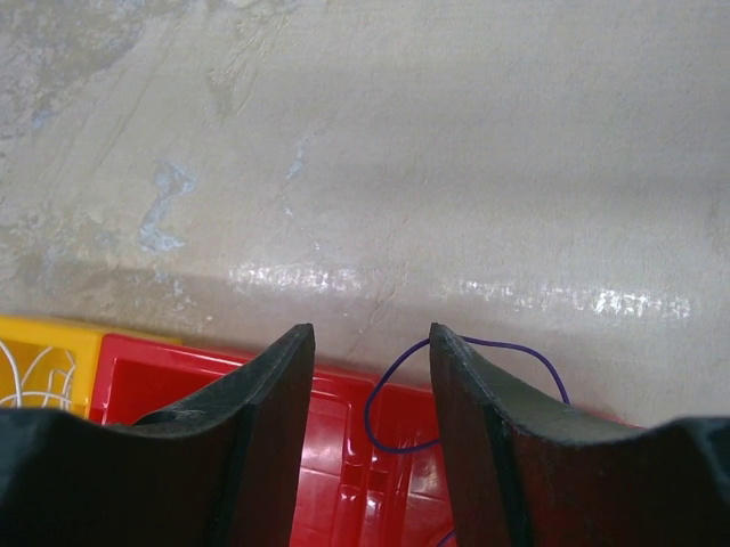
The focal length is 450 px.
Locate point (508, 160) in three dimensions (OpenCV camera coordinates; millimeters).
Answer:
(72, -65, 242)

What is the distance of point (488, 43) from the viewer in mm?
248

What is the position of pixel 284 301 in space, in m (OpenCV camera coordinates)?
(-0.052, 0.012, 0.258)

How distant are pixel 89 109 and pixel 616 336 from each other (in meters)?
0.35

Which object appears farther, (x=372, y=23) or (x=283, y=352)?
(x=372, y=23)

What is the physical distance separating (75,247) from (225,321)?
0.383ft

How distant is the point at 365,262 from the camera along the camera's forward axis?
252 mm

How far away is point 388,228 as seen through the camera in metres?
0.25

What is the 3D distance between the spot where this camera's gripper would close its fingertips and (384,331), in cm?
9.8

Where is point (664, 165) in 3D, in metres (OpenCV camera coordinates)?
(0.149, -0.059, 0.227)

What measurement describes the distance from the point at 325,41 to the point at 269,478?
10.04 inches

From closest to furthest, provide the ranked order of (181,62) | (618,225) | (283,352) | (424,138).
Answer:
1. (283,352)
2. (618,225)
3. (424,138)
4. (181,62)

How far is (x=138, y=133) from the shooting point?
285 mm

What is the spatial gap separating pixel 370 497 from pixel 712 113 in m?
0.25

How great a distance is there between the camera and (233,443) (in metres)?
0.07

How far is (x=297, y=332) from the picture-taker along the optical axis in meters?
0.13

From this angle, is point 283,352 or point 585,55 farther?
point 585,55

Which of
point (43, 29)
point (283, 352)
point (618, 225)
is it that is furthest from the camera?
point (43, 29)

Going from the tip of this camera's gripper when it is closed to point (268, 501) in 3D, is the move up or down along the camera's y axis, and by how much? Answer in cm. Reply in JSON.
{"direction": "down", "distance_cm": 2.6}

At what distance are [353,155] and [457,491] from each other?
7.89 inches

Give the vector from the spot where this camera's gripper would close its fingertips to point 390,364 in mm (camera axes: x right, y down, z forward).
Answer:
(10, 28, 95)

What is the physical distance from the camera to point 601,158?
233mm

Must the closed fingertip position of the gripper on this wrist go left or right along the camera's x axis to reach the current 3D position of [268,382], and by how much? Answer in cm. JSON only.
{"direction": "left", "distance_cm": 2.0}

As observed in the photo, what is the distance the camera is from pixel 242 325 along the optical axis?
26.2cm

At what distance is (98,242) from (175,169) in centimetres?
6.9

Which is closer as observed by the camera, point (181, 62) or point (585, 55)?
point (585, 55)

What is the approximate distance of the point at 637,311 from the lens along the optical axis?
0.22 m
